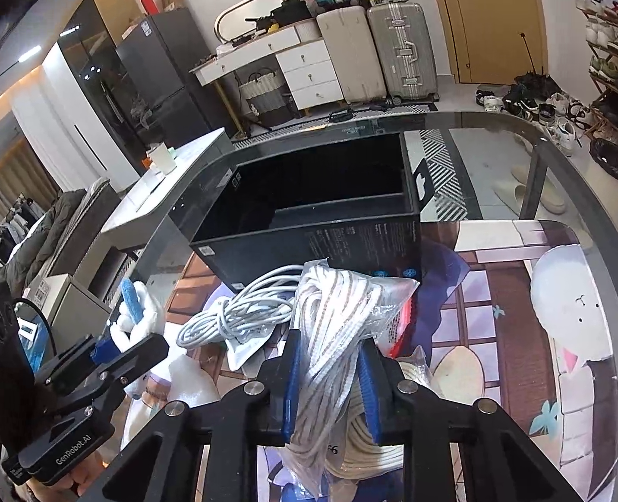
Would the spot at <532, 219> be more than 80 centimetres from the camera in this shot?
no
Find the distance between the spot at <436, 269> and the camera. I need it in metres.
Maybe 0.194 metres.
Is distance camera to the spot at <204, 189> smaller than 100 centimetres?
yes
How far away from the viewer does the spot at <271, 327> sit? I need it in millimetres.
It's 190 millimetres away.
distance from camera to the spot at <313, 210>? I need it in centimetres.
The depth is 29.3 centimetres.
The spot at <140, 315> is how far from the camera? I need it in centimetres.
About 14.1 centimetres from the camera.
